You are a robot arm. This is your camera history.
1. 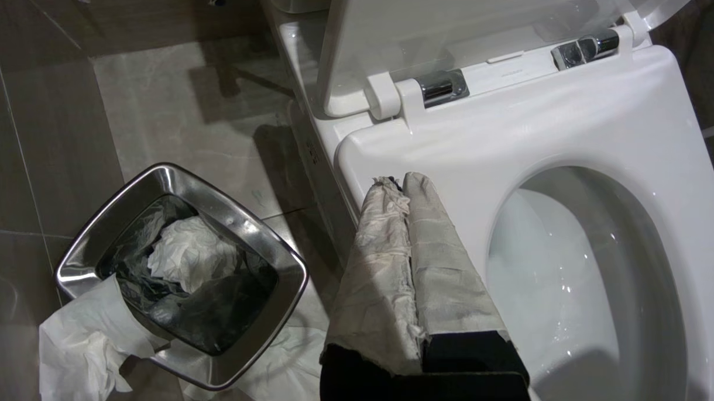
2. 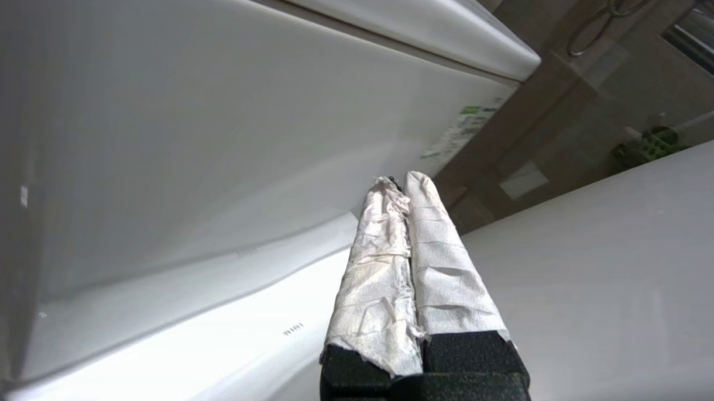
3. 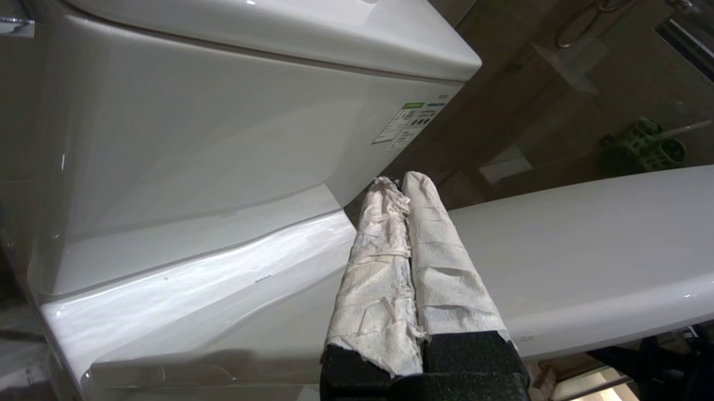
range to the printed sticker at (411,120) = 42.6 centimetres.
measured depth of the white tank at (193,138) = 24.7 centimetres.
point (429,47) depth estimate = 33.4 centimetres.
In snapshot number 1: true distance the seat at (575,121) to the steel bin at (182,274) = 50.1 centimetres.
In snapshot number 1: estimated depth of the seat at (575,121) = 35.0 centimetres.
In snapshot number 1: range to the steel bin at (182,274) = 52.1 centimetres.
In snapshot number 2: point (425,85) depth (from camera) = 23.0 centimetres.
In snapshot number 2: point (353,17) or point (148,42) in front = Point (148,42).
